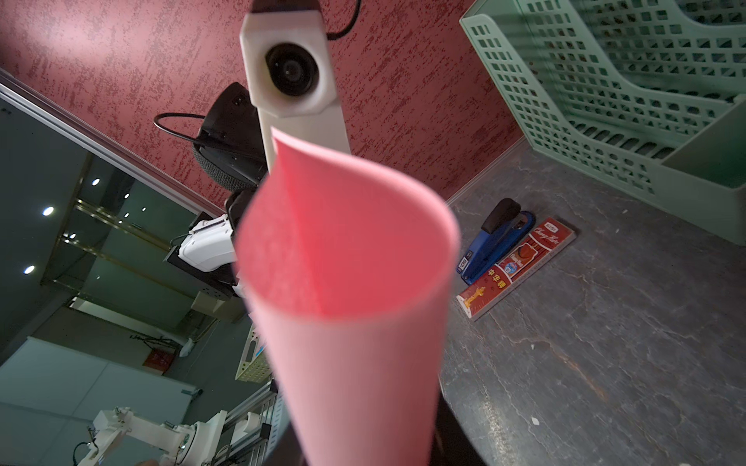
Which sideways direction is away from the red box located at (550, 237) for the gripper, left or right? left
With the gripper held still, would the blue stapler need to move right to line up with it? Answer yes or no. No.
